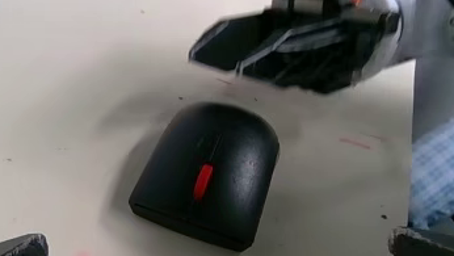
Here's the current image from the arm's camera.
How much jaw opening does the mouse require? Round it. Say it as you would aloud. six centimetres
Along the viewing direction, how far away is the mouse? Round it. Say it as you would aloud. twenty-three centimetres
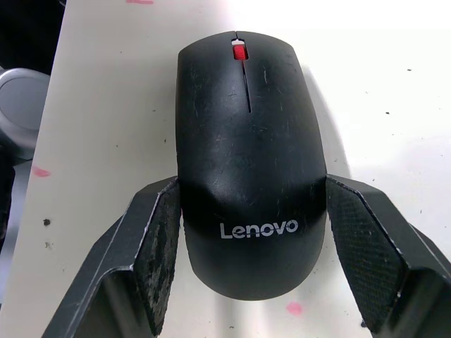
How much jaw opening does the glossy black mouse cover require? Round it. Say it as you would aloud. five centimetres
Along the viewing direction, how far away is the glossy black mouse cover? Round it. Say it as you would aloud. nine centimetres
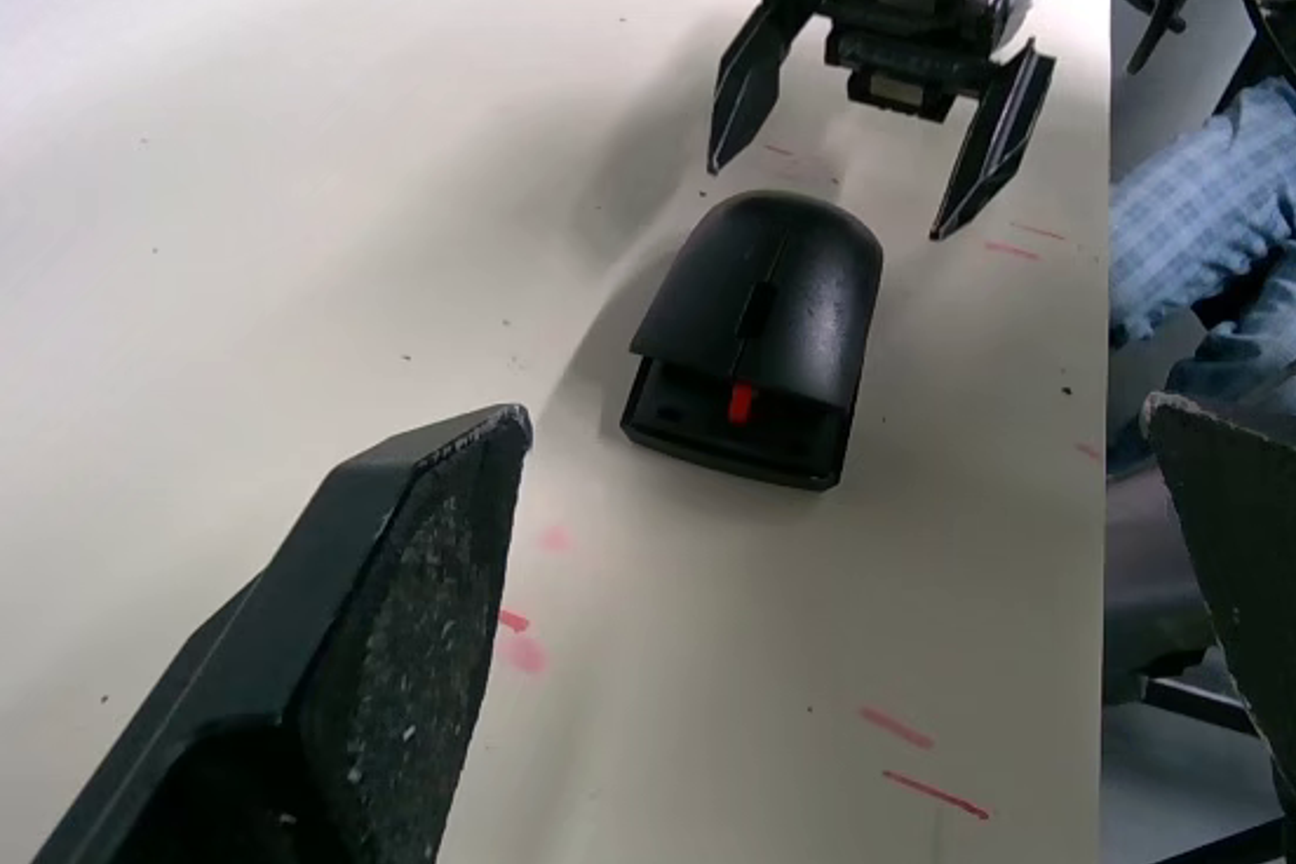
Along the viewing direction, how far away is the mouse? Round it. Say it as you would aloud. twenty-three centimetres
